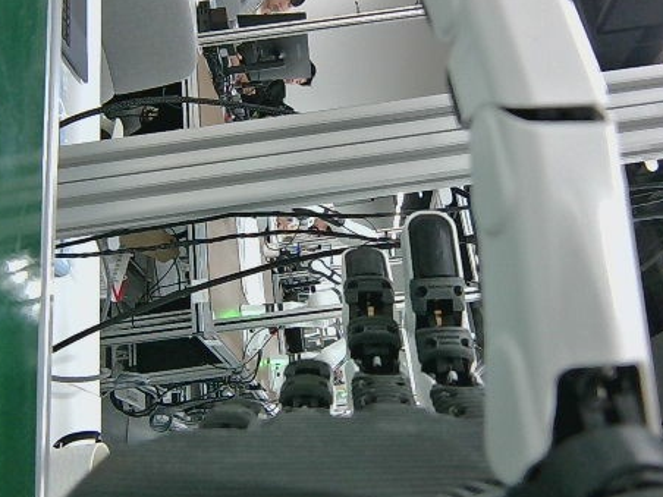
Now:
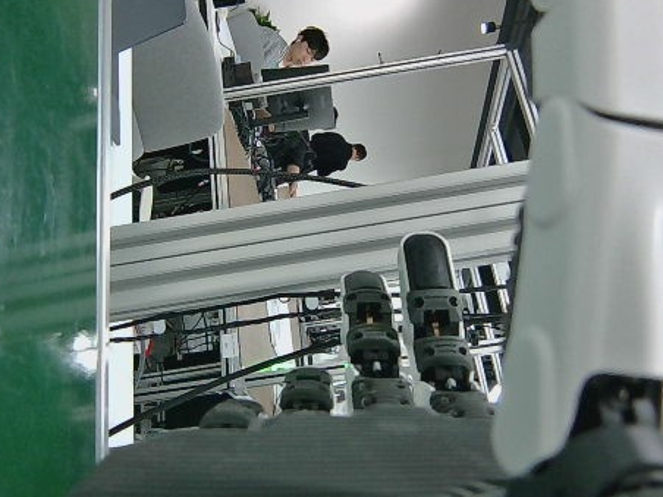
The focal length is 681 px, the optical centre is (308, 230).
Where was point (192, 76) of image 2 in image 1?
[164, 18]
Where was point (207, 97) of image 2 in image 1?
[180, 38]
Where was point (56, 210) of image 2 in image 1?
[0, 105]
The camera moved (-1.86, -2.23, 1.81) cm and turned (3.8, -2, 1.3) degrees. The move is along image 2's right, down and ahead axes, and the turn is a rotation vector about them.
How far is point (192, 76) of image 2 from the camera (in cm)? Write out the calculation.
Match in image 1: (164, 18)
Lens distortion: small
Without the rotation = (164, 18) rotated by (-3.8, 2, -1.3) degrees = (187, 71)
Shift in x = 187 - 192 = -5 px, too small to triangulate
Depth ≈ 182.9 cm
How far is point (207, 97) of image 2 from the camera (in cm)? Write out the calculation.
Match in image 1: (180, 38)
Lens distortion: small
Without the rotation = (180, 38) rotated by (-3.8, 2, -1.3) degrees = (203, 90)
Shift in y = 90 - 97 = -7 px, too small to triangulate
Depth ≈ 187.1 cm
